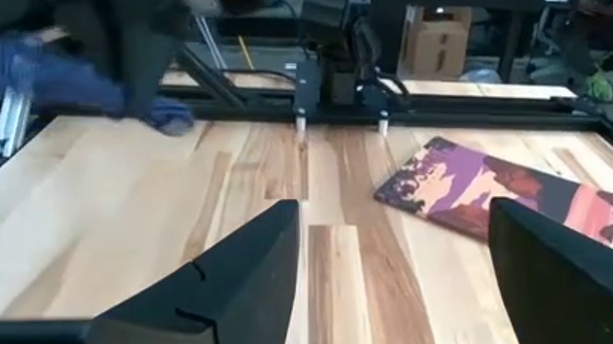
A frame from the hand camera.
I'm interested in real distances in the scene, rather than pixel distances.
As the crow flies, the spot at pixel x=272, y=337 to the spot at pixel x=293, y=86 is 66cm.
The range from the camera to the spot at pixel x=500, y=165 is 55cm.
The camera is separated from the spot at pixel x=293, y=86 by 73cm.
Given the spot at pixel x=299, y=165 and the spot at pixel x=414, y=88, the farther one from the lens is the spot at pixel x=414, y=88.
